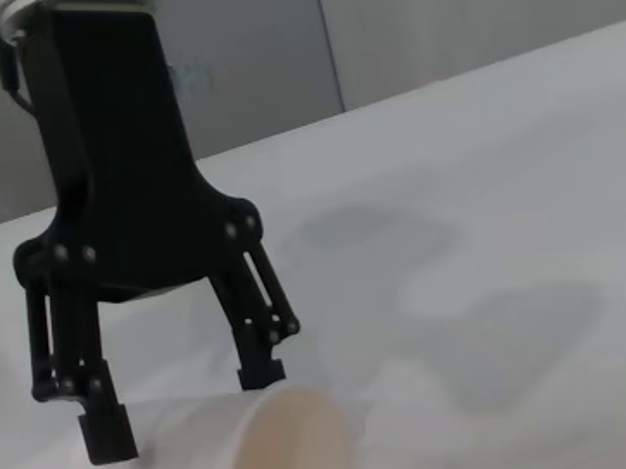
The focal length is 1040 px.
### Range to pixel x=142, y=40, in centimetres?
34.6 cm

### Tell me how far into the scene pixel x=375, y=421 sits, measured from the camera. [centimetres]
43.3 cm

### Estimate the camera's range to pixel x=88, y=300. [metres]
0.327 m

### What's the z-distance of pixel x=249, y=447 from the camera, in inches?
13.3 in

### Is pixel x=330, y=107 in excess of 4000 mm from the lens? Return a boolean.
false

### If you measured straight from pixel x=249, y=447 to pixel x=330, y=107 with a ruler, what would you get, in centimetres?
166.0 cm

